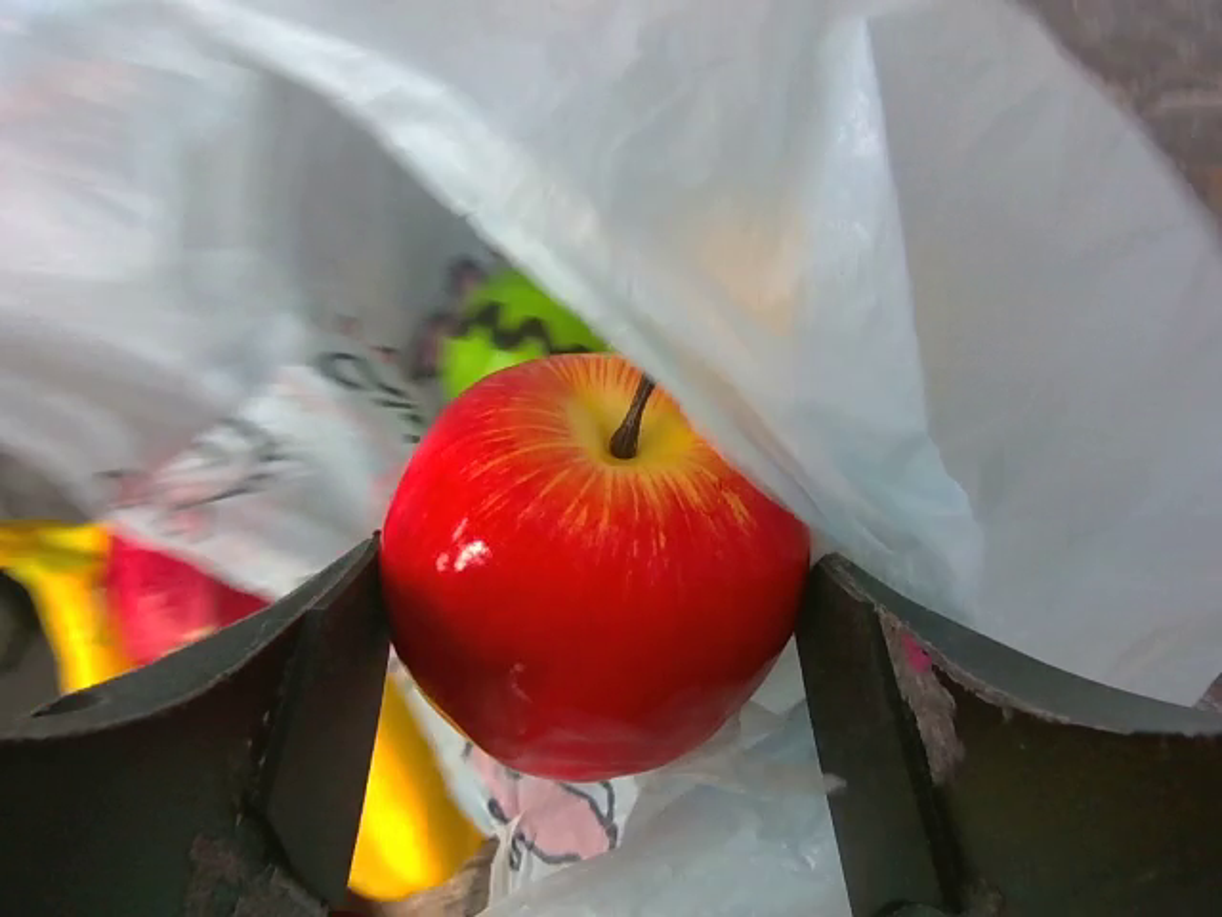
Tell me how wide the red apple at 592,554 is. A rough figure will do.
Something like 7 cm.
